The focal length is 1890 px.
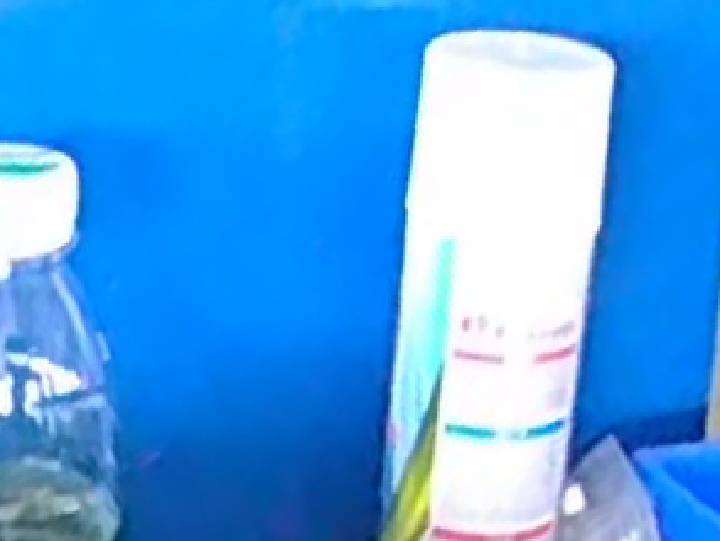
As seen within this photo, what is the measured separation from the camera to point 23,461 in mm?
471

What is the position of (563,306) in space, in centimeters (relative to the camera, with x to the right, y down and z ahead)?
(5.6, 1.0, 51.6)

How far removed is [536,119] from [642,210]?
0.14 metres

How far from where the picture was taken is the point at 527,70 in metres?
0.50

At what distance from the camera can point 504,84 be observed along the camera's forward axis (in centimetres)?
50.3

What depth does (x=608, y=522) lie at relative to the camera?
1.820ft

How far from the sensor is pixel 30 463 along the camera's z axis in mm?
473

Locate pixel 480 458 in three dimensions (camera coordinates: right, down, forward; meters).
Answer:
(0.033, 0.052, 0.521)

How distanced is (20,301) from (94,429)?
1.48 inches

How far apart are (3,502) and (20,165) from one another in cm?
8.5

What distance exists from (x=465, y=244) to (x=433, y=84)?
0.143ft

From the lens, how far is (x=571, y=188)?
0.51 meters

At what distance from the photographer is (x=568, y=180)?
1.680ft

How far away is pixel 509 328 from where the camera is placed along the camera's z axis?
0.51m

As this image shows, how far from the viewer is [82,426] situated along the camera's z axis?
46.8cm

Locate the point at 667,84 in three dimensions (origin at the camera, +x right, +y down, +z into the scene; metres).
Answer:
(0.101, -0.061, 0.628)

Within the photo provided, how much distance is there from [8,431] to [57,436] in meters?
0.01
